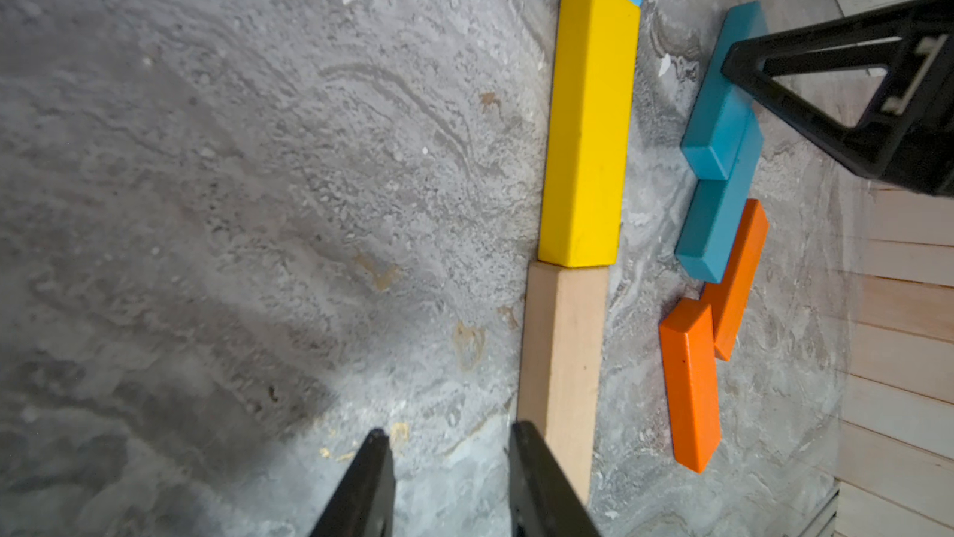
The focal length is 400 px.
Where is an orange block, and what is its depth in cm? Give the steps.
Pixel: (687, 327)
Edges: (683, 299), (697, 472)
Apparent span = √((697 - 683)² + (472 - 299)²) = 174 px
Actual span ≈ 8.9 cm
Distance from the camera = focal length · actual span / apparent span = 400 · 8.9 / 174 = 20.5 cm
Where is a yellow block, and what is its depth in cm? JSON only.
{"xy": [599, 17], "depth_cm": 13.3}
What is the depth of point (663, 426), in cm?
21.9
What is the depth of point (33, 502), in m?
0.072
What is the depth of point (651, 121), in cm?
18.6
